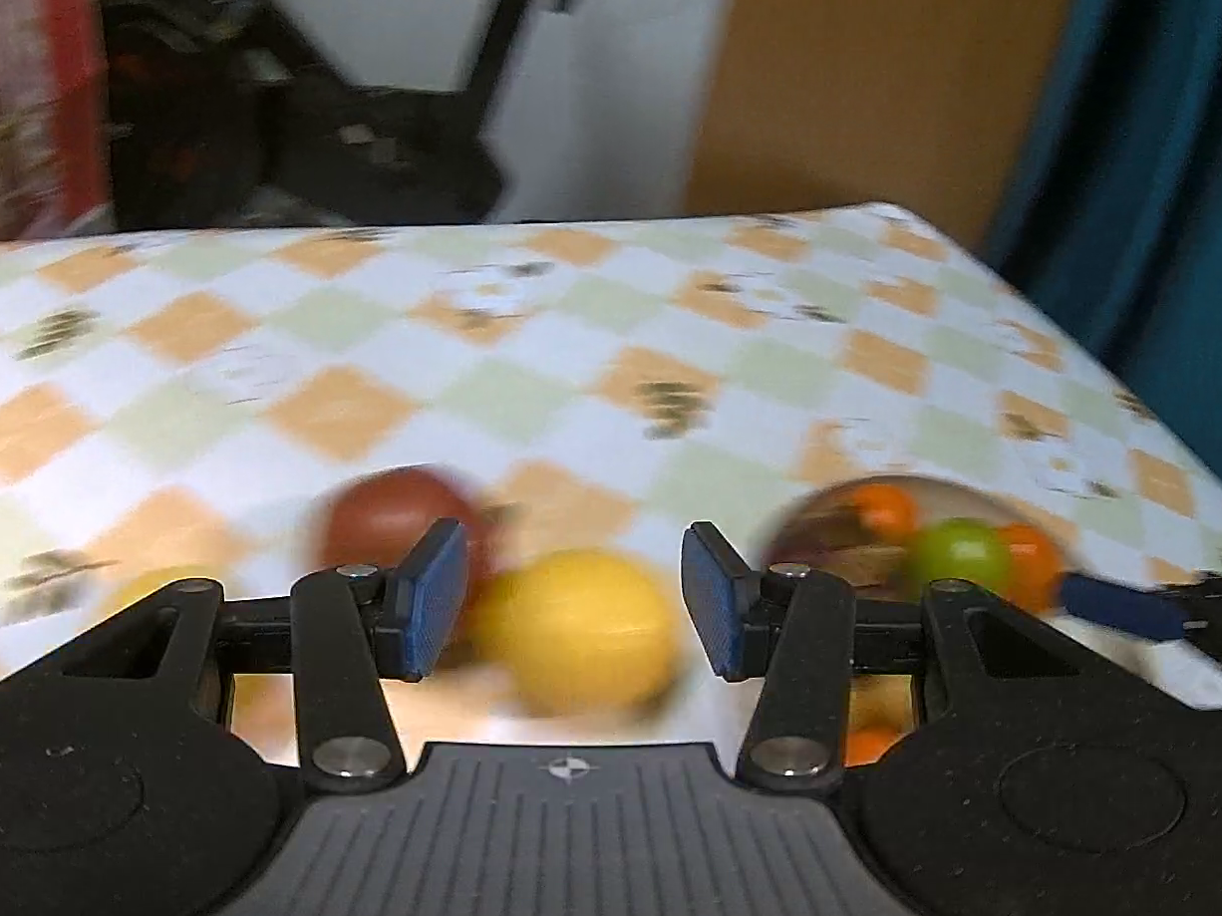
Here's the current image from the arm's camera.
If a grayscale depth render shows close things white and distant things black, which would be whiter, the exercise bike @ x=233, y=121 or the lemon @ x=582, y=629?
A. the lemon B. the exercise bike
A. the lemon
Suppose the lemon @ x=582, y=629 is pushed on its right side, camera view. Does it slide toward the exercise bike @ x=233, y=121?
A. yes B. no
A. yes
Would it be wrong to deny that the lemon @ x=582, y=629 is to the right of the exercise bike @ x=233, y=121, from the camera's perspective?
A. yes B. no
A. yes
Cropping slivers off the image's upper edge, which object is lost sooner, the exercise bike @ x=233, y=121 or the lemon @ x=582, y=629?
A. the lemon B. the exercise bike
B. the exercise bike
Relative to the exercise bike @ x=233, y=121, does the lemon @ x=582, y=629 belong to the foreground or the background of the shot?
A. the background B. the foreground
B. the foreground
